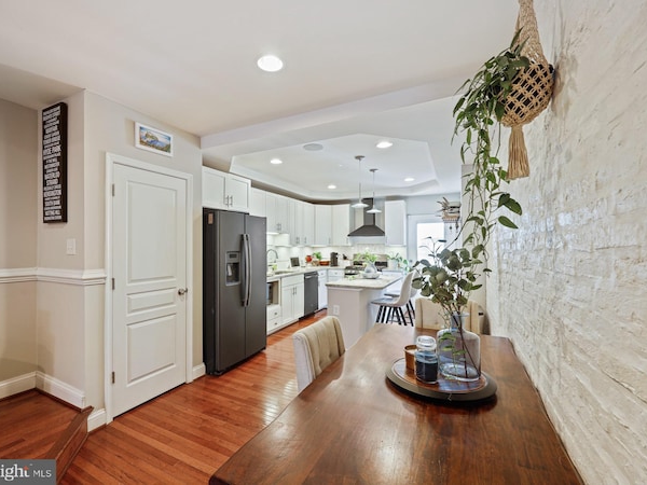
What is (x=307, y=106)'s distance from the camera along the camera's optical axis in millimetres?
2516

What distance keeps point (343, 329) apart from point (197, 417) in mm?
1846

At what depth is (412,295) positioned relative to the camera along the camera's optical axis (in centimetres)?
431

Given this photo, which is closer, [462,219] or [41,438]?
[41,438]

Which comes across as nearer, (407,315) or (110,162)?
(110,162)

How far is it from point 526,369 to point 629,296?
930 mm

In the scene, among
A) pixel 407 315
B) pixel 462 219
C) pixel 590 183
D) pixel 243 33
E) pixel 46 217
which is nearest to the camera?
pixel 590 183

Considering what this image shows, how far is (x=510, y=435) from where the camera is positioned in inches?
34.7

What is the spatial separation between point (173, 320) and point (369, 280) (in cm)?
246

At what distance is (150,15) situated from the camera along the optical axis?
5.06 feet

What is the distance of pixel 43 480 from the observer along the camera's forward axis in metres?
1.65

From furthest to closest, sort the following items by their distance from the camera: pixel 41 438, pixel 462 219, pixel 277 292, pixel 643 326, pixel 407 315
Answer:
pixel 407 315 > pixel 277 292 > pixel 462 219 > pixel 41 438 > pixel 643 326

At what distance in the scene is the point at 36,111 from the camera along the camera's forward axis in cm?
271

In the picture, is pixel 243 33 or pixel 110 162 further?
pixel 110 162

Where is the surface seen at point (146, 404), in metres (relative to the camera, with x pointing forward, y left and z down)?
(2.56, 1.48, 1.36)

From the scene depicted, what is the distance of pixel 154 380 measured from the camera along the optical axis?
8.78ft

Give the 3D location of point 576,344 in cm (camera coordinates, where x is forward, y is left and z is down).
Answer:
(78, -64, 26)

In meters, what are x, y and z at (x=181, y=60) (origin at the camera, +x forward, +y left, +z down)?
(1.92, 0.89, -1.14)

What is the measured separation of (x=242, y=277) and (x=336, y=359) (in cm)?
208

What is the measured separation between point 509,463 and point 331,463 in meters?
0.44

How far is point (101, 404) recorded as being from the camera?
90.9 inches

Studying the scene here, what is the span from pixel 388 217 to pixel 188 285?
4.60 meters

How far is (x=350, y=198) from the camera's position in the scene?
7101 mm
